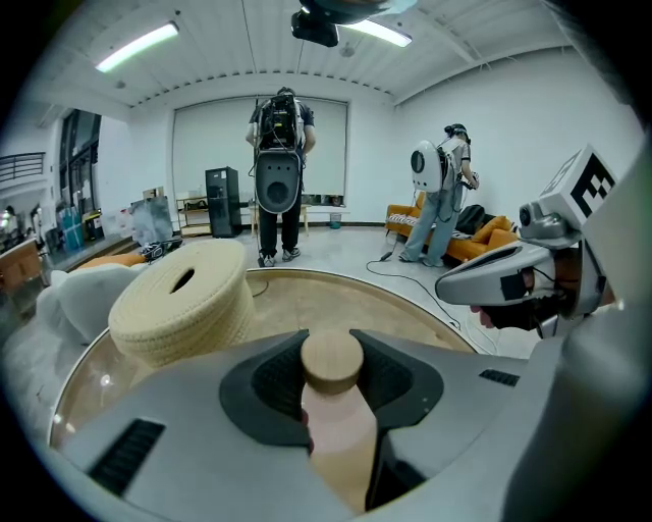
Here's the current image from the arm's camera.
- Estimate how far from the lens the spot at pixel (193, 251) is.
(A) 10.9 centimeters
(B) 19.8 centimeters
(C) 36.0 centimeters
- (B)
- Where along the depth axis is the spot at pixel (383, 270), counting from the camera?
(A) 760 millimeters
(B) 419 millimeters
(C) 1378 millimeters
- (C)
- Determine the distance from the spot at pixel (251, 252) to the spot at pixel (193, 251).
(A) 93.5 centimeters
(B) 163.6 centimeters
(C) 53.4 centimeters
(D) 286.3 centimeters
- (B)
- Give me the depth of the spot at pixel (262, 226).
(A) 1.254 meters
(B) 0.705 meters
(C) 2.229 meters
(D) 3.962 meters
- (A)
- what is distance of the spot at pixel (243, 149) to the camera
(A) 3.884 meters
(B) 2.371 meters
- (B)
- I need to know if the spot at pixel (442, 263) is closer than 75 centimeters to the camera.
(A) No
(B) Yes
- (A)
